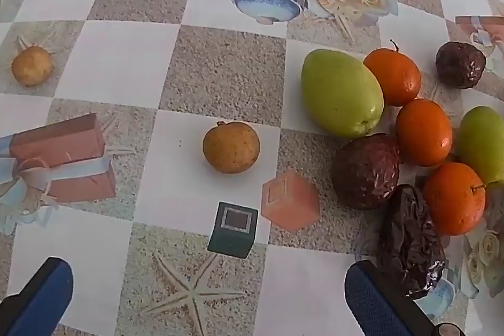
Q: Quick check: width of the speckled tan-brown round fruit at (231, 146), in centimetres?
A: 2.6 cm
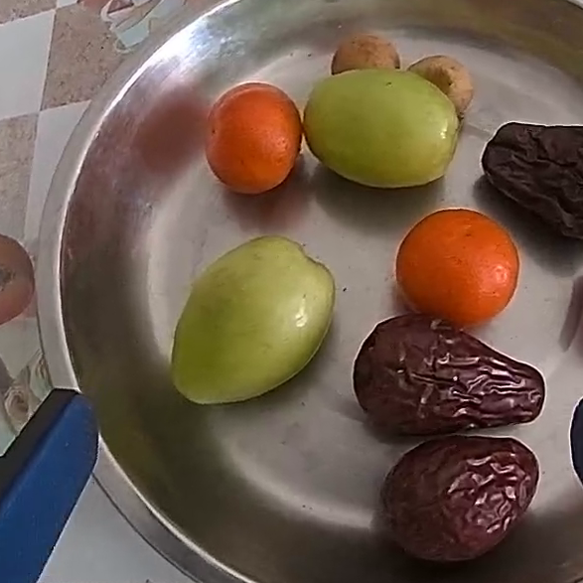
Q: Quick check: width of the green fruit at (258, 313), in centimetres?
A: 3.8 cm
